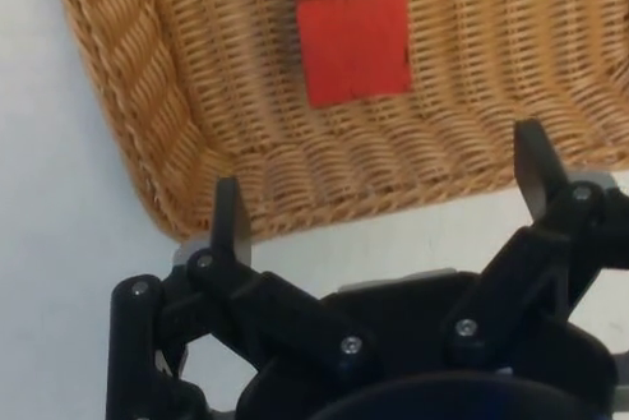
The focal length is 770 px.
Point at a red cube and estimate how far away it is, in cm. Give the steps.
Pixel: (354, 32)
Endpoints: (298, 40), (407, 26)
Span in the image = sqrt((407 - 298)**2 + (40 - 26)**2) = 110 px
Physical span ~ 5.0 cm
Depth = focal length * physical span / span in the image = 770 * 5.0 / 110 = 35.0 cm
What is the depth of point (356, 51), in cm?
36.1
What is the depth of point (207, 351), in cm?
54.8
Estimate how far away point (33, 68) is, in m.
0.429
